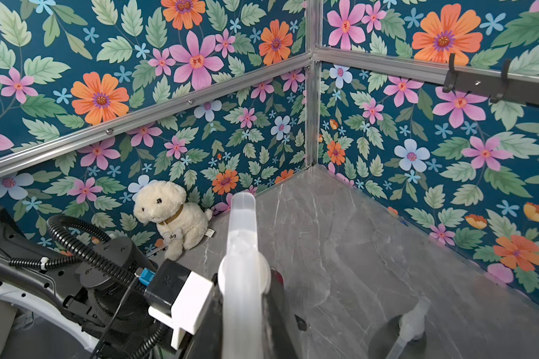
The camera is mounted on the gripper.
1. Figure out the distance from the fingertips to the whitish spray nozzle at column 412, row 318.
About 39.9 centimeters straight-line.
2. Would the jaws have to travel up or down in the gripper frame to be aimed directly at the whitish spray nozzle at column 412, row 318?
Move the gripper down.
